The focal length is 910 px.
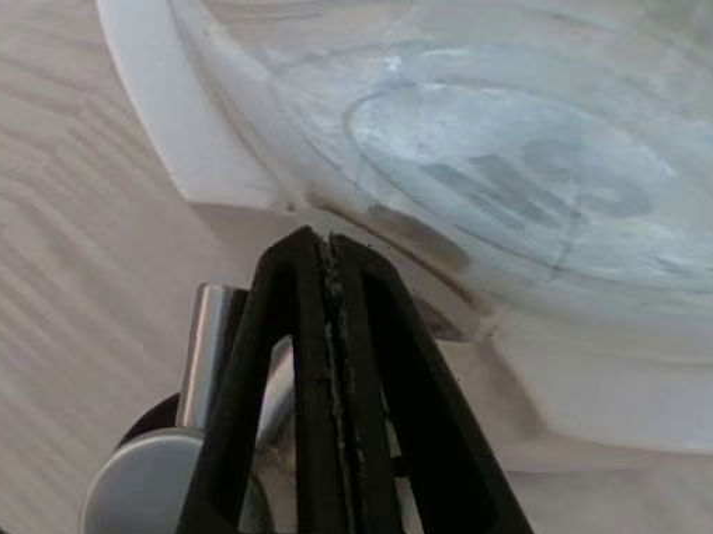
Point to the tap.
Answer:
(135, 499)

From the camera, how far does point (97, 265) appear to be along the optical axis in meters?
0.391

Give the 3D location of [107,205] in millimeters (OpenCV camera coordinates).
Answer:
(-114, -28, 397)

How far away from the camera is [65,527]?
1.202ft

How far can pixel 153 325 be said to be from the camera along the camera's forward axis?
0.383 m

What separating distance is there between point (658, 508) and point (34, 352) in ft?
0.871

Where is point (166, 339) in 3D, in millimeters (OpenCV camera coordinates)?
(-84, 32, 381)

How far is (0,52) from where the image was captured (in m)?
0.419

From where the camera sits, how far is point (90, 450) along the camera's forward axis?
37.2 centimetres

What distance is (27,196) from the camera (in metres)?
0.402

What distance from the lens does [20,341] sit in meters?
0.387

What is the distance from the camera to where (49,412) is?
378 millimetres
